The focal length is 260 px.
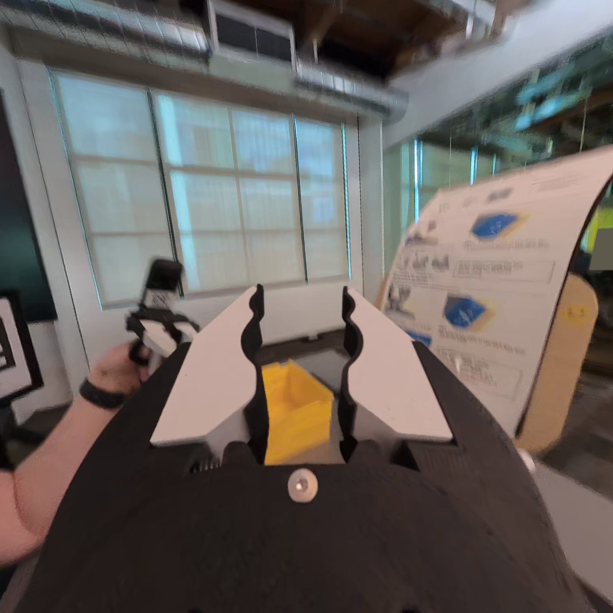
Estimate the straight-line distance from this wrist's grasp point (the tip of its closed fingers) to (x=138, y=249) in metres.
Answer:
3.019

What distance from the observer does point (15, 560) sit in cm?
33.7

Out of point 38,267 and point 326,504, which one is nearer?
point 326,504

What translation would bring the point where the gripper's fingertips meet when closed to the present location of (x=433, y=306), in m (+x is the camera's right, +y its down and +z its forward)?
(0.225, 0.015, 0.301)

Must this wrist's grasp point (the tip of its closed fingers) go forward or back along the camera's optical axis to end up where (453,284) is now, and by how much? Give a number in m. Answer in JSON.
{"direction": "forward", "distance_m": 0.277}

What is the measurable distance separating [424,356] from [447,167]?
556.1cm

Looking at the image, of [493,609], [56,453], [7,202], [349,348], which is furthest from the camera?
[7,202]

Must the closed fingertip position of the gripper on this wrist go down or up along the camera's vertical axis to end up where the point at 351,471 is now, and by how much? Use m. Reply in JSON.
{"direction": "down", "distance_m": 0.048}

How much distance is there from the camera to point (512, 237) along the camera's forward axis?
37.3 centimetres

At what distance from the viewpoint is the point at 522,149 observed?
4.606 meters

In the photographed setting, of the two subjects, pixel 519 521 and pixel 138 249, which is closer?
pixel 519 521

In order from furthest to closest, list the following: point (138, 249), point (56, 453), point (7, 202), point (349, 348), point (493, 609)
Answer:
1. point (138, 249)
2. point (7, 202)
3. point (56, 453)
4. point (349, 348)
5. point (493, 609)

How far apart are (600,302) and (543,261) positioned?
19.134 feet

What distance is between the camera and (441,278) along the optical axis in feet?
1.478

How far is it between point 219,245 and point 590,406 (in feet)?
11.101

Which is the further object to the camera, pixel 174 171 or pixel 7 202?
pixel 174 171

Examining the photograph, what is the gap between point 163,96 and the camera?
8.284 feet

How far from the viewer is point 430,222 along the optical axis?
0.526 metres

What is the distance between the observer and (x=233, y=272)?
3052 mm

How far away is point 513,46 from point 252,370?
130.26 inches

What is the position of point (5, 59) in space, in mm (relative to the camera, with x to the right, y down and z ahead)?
(-2164, -1776, 1849)

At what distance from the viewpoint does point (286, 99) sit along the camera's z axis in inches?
117.00

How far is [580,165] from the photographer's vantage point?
1.212 feet

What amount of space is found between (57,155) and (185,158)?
3.336 feet

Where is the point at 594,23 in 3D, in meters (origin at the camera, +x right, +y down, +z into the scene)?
(1.865, -1.832, 1.663)

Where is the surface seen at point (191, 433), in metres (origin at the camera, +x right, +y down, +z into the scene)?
(-0.028, 0.031, 0.063)

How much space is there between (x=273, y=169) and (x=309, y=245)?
102.3cm
